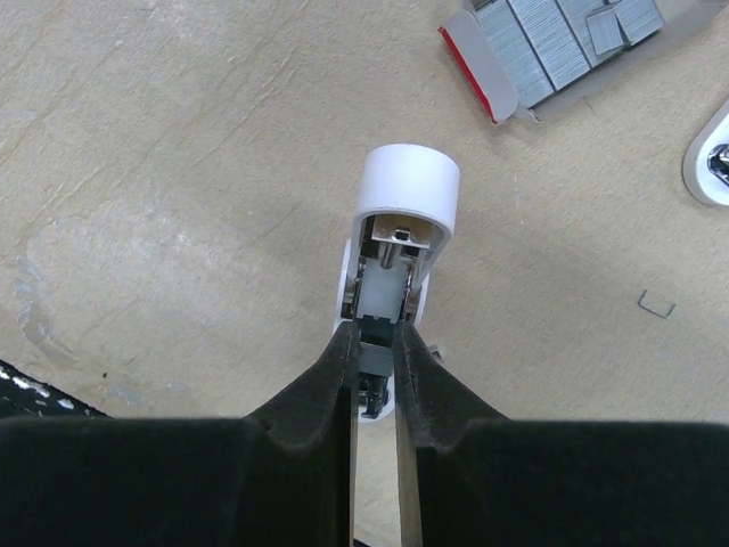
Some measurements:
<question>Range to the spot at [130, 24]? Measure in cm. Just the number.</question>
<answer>16.2</answer>
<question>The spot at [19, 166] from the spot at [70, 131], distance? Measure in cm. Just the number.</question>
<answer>2.2</answer>
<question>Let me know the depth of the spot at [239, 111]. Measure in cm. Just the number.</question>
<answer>16.6</answer>
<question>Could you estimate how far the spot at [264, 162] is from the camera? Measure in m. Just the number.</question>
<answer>0.169</answer>
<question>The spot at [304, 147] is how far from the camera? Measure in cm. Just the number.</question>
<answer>16.8</answer>
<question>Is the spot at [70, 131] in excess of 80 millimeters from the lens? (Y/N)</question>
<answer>Y</answer>
